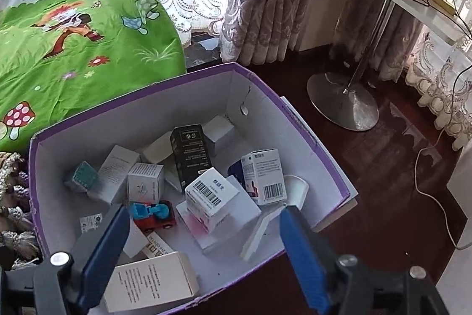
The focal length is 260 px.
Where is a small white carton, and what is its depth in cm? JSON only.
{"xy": [209, 196], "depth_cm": 24.9}
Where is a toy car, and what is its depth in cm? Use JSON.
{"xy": [148, 217], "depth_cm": 30.3}
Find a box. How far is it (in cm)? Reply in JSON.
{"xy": [167, 278], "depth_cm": 23.2}
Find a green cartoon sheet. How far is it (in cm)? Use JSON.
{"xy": [41, 52], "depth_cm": 39.6}
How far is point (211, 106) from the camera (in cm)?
41.3
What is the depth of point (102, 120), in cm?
31.9
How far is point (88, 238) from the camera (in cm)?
8.6
